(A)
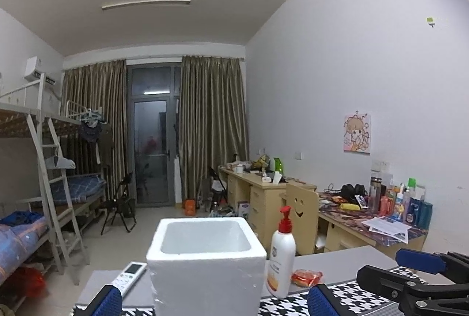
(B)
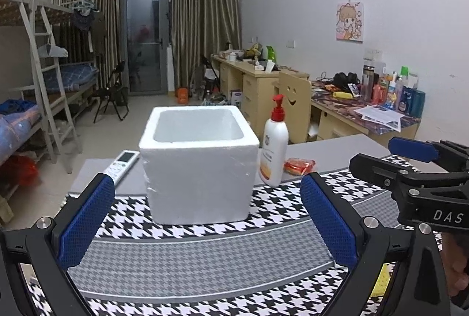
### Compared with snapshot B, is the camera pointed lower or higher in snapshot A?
higher

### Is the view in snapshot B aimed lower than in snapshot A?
yes

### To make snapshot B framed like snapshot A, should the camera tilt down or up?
up

